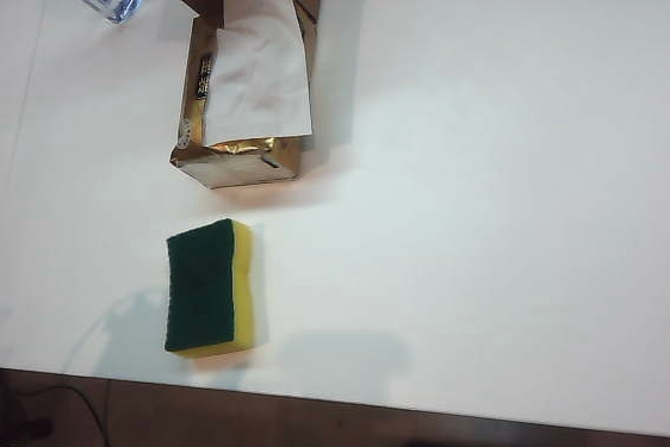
Of two statements, 'the sponge at (x=211, y=300) is left of the centre' and 'the sponge at (x=211, y=300) is right of the centre', which is true, the first or the second?

the first

Is the sponge at (x=211, y=300) most distant from the left or right edge of the photo?

right

